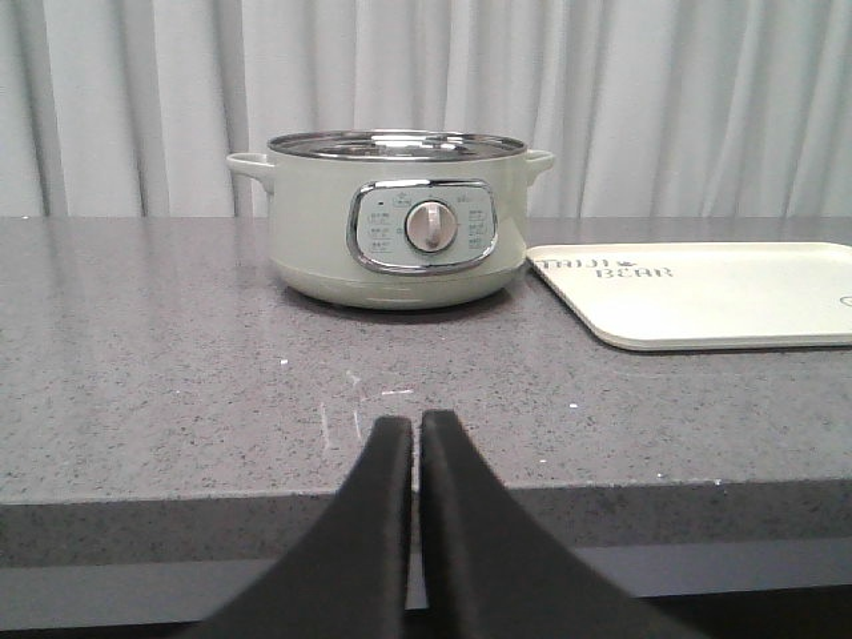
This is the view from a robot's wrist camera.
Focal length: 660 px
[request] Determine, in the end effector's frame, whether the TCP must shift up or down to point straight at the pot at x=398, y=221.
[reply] Down.
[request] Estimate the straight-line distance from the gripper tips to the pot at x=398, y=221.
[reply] About 0.398 meters.
